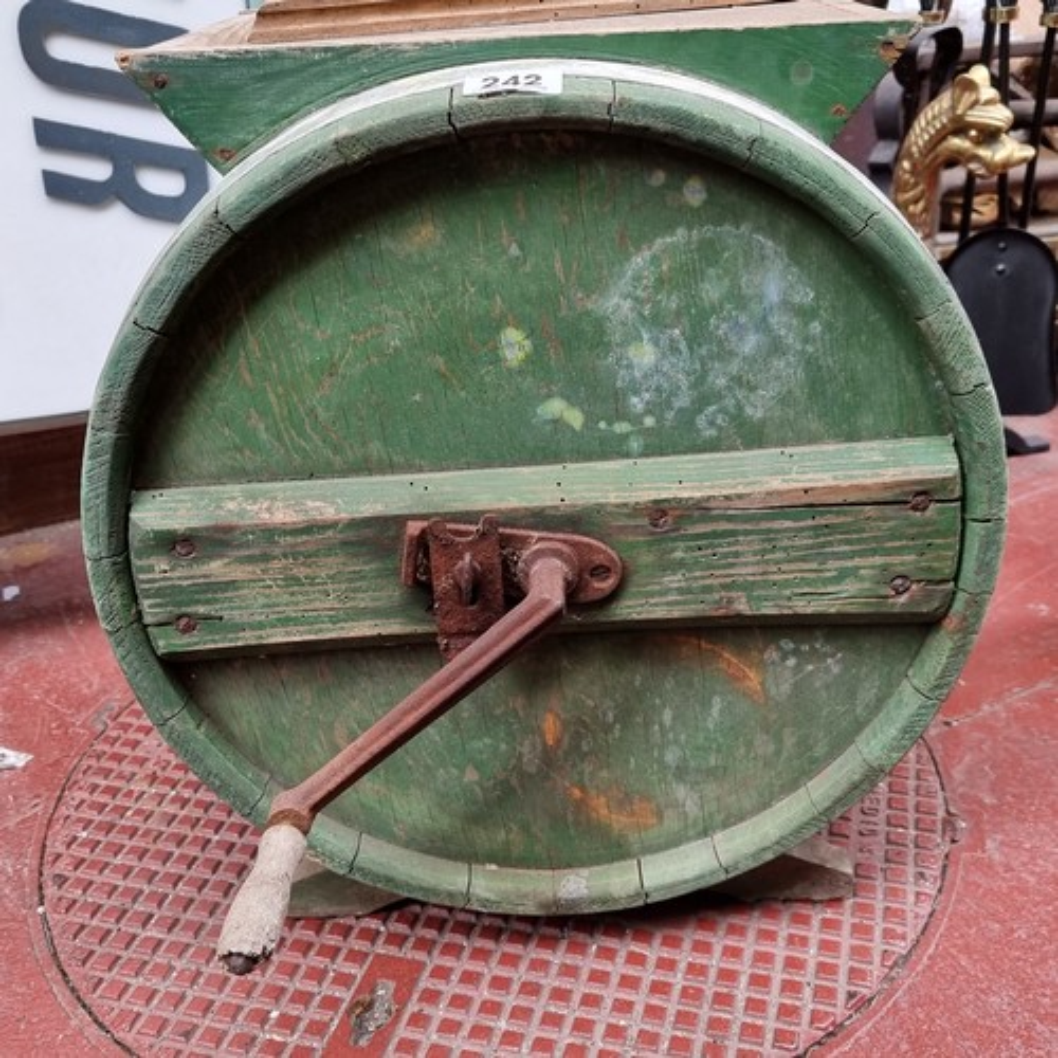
distance from the green painted barrel near (561, 409) to the surface at (468, 716) is roughly 19 cm
The actual distance between the printed lot number tag near (515, 83) and the surface at (578, 392) is close to 17 cm.
The camera depth at the green painted barrel near (561, 409) is 98 cm.
Depth-wise, of the surface at (155, 836) and the printed lot number tag near (515, 83), the nearer is the printed lot number tag near (515, 83).
